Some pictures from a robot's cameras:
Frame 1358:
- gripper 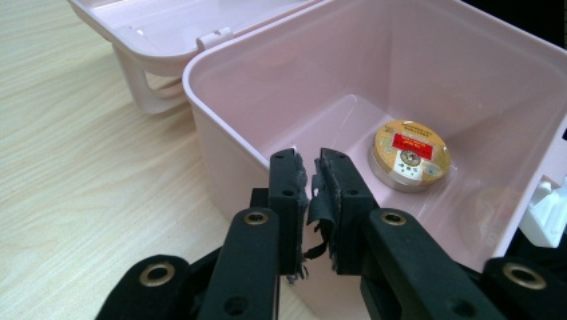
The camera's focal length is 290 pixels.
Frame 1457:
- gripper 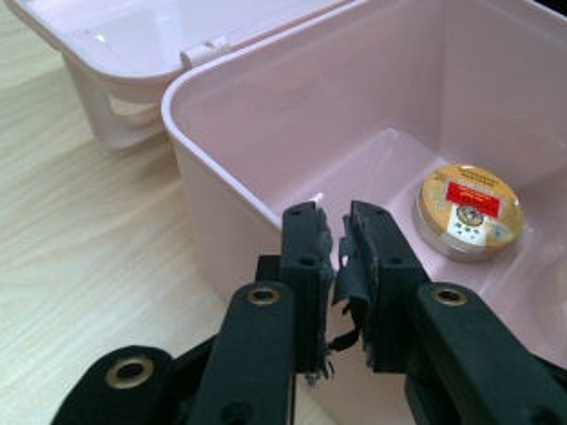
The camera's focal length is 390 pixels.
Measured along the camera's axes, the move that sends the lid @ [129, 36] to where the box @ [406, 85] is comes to 18 centimetres right, 1 centimetre down and 6 centimetres forward.
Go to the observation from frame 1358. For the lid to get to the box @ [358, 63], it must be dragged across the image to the right.
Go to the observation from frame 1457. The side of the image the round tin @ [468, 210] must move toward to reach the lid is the left.
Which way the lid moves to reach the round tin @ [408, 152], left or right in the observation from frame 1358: right.
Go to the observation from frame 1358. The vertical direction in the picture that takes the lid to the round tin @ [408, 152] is down.
